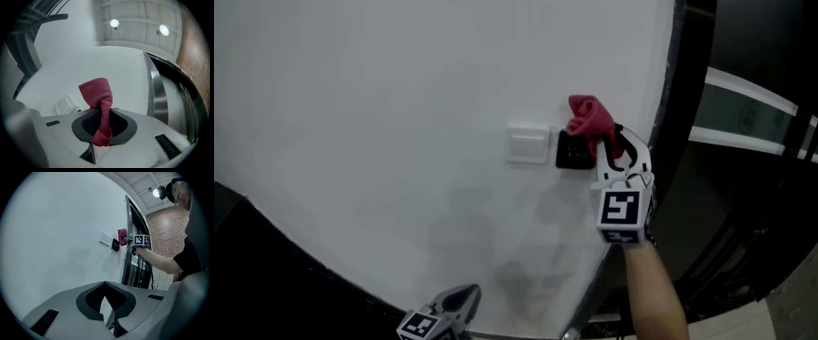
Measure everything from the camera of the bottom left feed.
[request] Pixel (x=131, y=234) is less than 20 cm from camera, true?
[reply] No.
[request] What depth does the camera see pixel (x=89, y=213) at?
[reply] The depth of pixel (x=89, y=213) is 28.8 cm.
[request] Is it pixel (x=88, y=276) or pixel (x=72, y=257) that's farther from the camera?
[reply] For pixel (x=88, y=276) versus pixel (x=72, y=257), the deeper object is pixel (x=88, y=276).
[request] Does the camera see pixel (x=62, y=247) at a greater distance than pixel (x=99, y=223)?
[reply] No.
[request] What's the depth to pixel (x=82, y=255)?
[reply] In camera coordinates, pixel (x=82, y=255) has a depth of 26.0 cm.
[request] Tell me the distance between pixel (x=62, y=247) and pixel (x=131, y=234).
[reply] A straight line from pixel (x=62, y=247) to pixel (x=131, y=234) would be 64.3 cm long.
